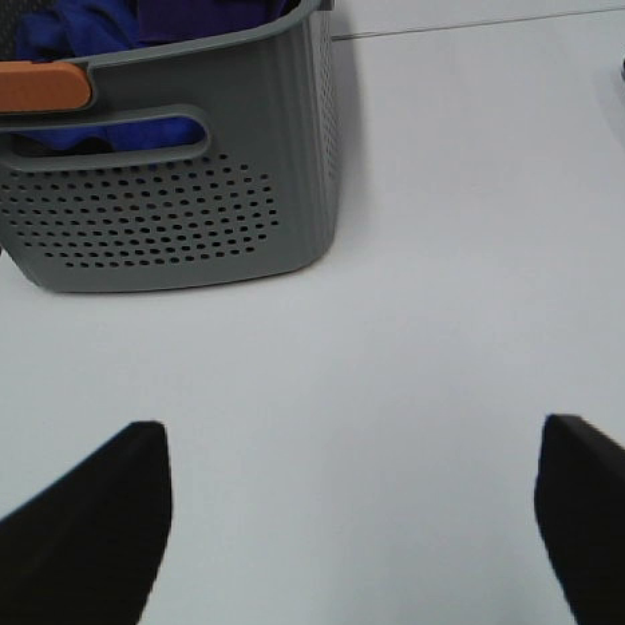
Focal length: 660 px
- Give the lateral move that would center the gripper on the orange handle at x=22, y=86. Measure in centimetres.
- left: 16.0 cm
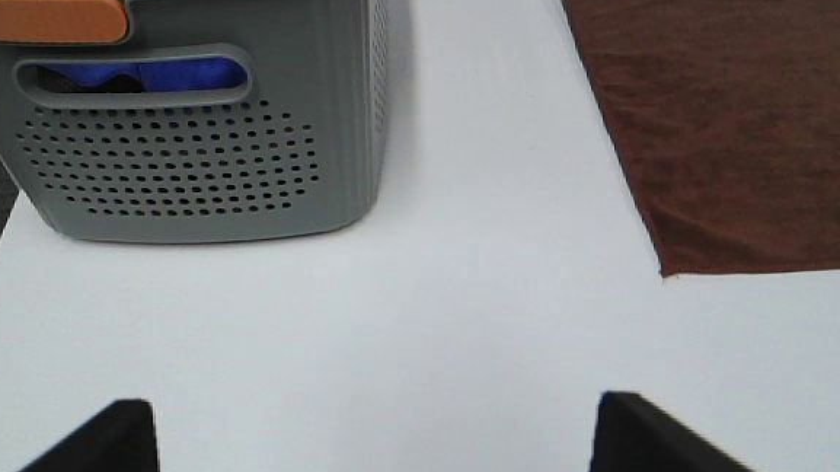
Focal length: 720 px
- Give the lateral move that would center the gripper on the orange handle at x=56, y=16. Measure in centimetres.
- left: 14.2 cm
